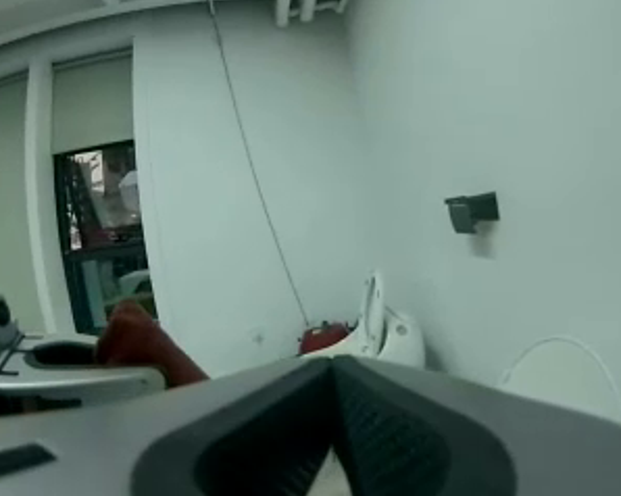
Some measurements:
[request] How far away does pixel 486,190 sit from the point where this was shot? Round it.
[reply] 3 feet
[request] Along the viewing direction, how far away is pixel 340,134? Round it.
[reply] 7 feet
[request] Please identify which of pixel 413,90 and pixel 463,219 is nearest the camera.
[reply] pixel 463,219
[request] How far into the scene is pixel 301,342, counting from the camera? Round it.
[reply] 6 feet
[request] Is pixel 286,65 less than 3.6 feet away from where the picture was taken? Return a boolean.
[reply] false
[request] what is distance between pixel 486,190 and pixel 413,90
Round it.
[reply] 2 feet
